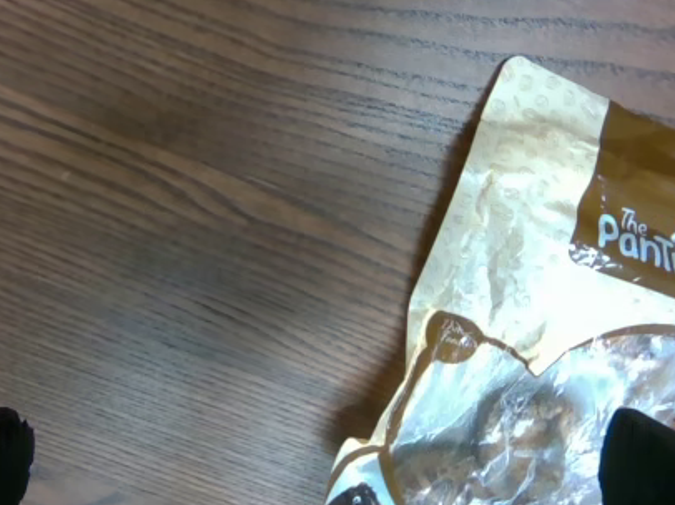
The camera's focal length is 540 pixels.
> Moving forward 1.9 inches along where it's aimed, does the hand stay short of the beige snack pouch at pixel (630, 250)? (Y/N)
Y.
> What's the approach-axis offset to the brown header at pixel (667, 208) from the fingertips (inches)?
4.4 inches.
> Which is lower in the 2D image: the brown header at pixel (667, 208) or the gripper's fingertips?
The gripper's fingertips.
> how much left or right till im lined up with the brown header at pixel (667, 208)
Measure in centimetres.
13.3 centimetres to the right.
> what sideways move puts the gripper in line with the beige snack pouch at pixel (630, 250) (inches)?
4.6 inches to the right.
